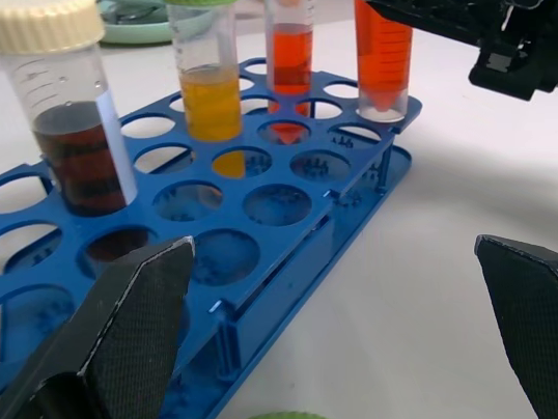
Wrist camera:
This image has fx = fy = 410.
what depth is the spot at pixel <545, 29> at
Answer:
146 mm
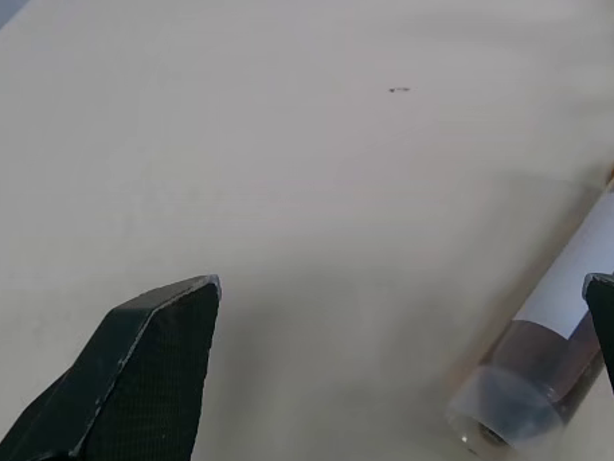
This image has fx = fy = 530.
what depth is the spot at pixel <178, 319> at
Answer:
83 mm
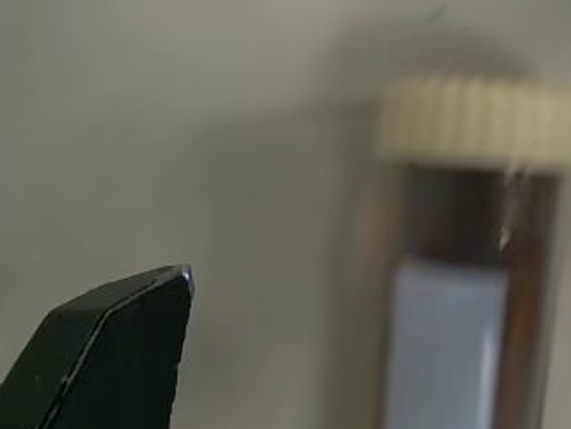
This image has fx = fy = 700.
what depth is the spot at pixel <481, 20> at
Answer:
129 mm
